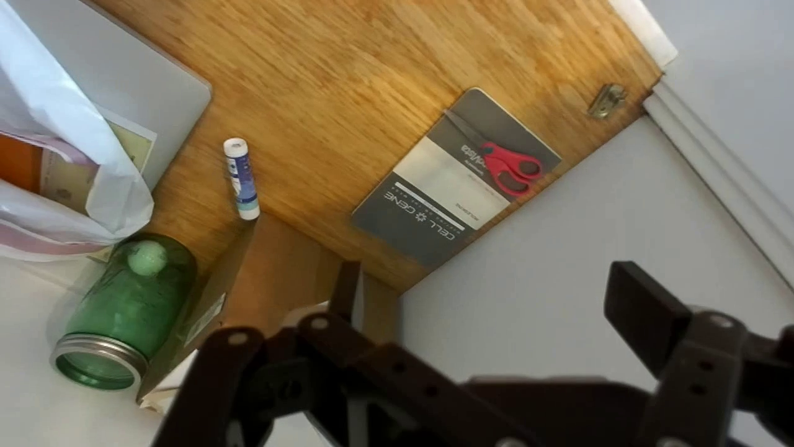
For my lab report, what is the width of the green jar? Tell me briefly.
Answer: Approximately 9.4 centimeters.
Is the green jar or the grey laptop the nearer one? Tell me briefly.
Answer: The grey laptop is nearer the lens.
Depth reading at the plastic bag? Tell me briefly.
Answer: Around 45.0 centimeters.
